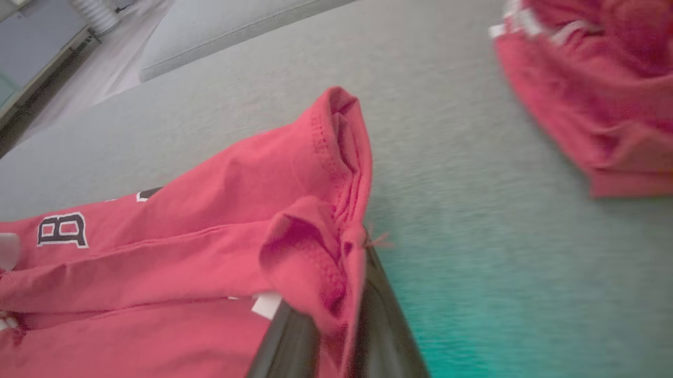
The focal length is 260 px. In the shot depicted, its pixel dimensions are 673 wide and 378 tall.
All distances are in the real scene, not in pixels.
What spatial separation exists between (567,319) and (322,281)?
9.6 cm

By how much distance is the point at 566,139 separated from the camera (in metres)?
0.11

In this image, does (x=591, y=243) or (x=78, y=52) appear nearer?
(x=591, y=243)

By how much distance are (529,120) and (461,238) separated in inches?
3.06

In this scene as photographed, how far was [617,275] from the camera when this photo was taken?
96mm

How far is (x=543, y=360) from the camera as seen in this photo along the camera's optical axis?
0.302 feet

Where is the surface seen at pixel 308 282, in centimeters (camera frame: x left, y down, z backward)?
(0.8, 2.1, -7.3)

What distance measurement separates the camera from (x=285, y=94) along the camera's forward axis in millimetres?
203

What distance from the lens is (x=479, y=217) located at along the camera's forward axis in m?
0.12

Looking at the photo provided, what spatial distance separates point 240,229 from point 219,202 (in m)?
0.02

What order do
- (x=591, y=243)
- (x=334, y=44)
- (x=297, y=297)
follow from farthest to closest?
(x=334, y=44), (x=591, y=243), (x=297, y=297)

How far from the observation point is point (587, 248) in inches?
4.03

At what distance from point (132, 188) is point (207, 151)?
6.7 cm

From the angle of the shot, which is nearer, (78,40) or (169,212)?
(169,212)

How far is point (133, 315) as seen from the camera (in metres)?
0.13

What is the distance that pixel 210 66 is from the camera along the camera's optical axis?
0.931ft

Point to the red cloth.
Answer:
[315, 262]

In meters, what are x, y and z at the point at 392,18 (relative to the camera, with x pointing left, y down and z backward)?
(-0.049, -0.170, -0.226)
